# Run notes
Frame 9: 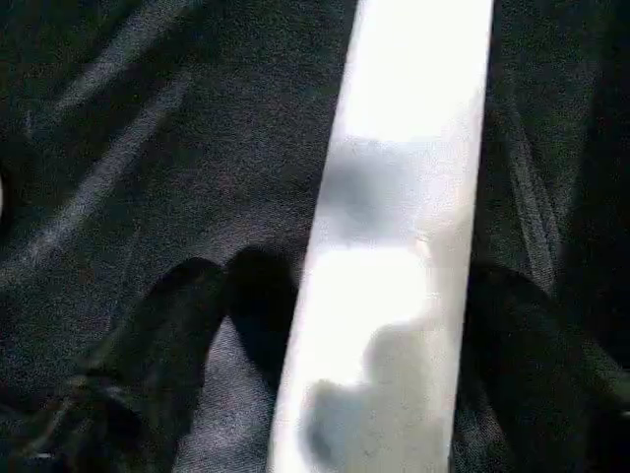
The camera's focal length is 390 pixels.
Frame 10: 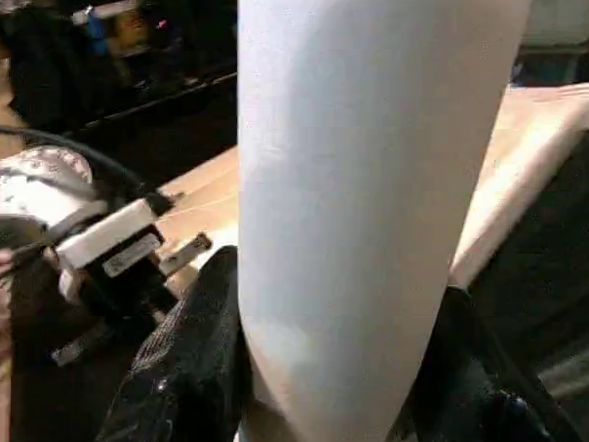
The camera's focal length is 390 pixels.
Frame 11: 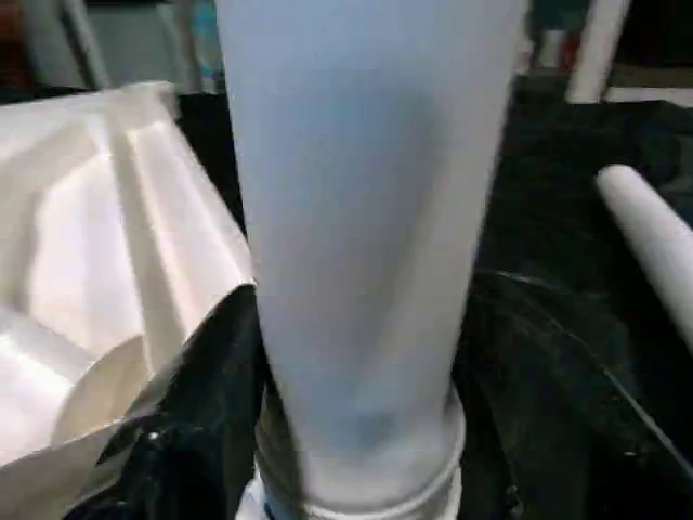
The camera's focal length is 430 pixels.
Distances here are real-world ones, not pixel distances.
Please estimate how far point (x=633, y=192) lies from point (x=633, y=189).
0.4 cm
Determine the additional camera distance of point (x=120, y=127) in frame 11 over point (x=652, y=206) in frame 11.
17.2 cm
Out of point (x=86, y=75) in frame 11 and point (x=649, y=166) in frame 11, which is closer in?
point (x=649, y=166) in frame 11
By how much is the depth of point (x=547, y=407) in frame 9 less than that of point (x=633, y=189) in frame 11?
16.8 cm
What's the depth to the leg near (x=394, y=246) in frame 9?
7.9 cm
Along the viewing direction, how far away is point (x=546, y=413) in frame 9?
6.8 cm
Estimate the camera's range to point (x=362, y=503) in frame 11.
7.3 cm
